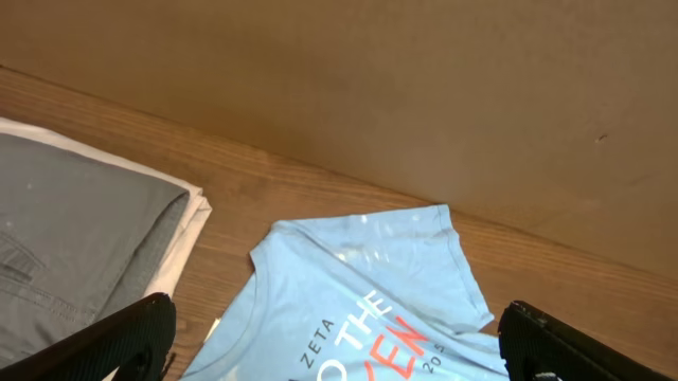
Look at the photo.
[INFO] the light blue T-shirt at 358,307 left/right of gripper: right
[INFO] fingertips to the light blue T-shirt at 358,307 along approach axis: 264 millimeters
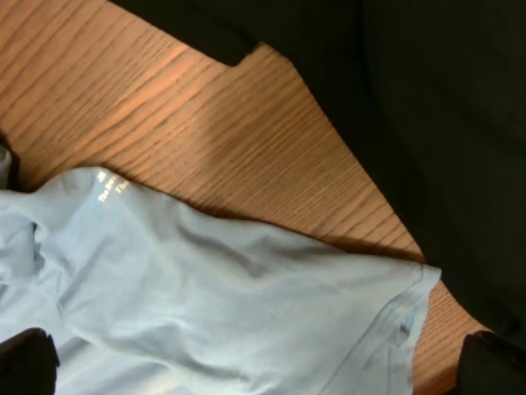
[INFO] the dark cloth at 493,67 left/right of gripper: right
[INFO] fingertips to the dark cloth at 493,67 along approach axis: 242 millimeters
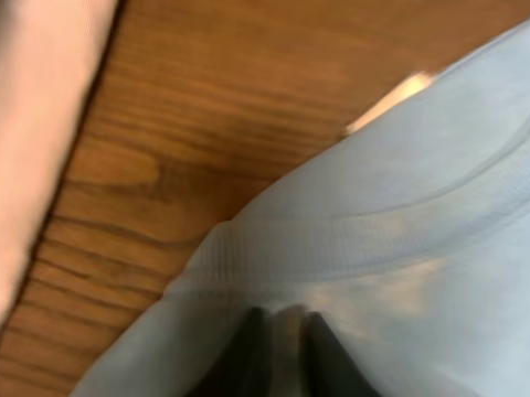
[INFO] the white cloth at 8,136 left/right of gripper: left
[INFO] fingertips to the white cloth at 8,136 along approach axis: 30 millimeters
